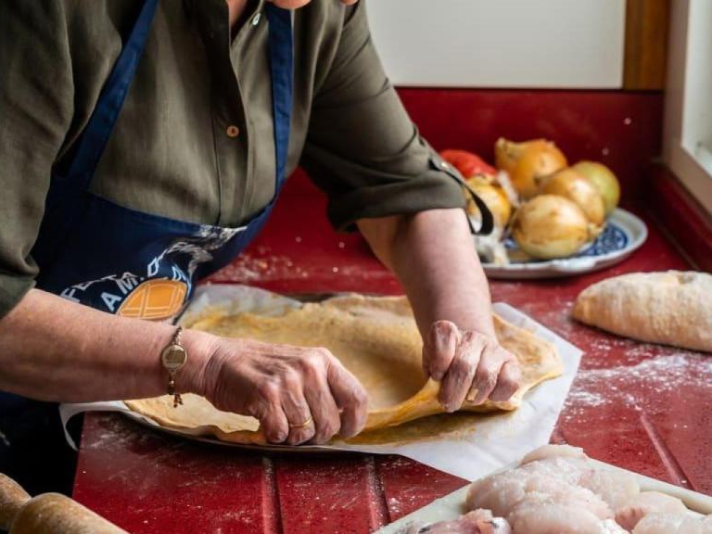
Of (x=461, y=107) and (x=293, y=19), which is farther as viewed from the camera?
(x=461, y=107)

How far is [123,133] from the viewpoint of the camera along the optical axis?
1.45 m

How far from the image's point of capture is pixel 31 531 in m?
1.13

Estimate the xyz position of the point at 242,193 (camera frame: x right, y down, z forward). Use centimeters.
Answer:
(-16, -10, 163)

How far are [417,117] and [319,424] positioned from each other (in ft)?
3.96

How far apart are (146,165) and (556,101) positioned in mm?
1164

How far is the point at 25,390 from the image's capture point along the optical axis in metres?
1.41

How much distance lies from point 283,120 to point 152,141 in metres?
0.24

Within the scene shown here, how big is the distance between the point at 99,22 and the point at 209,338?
38cm

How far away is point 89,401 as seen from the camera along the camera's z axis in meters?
1.44

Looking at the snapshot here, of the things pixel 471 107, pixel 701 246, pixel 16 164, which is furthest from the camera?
pixel 471 107

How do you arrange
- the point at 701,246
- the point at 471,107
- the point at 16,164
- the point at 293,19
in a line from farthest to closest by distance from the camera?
the point at 471,107
the point at 701,246
the point at 293,19
the point at 16,164

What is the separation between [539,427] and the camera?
1.48 meters

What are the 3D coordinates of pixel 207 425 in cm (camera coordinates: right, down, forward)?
(-18, 19, 145)

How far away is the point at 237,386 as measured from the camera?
1.34 metres

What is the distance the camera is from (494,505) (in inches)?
47.8

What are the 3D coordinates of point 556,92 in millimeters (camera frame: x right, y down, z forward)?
(409, -356, 2401)

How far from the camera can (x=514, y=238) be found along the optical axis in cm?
210

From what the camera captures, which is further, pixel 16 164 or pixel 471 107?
pixel 471 107

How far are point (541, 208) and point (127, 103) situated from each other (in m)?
0.87

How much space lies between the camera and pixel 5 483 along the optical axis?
125 centimetres

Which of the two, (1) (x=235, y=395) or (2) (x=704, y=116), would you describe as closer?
(1) (x=235, y=395)

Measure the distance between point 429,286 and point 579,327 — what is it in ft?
0.91
